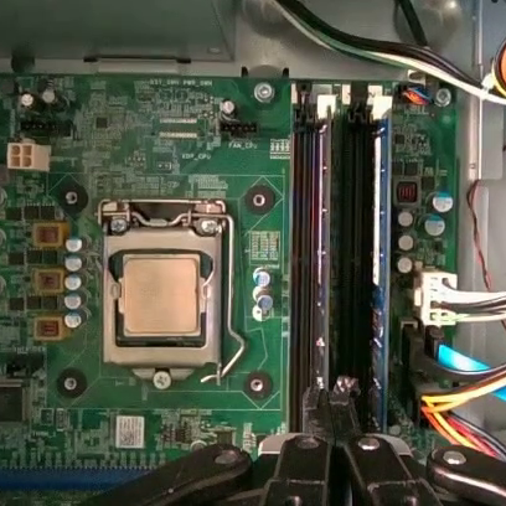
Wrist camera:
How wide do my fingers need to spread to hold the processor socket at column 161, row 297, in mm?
49 mm
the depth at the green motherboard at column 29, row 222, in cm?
19.7 cm
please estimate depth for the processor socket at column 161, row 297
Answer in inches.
7.6 in
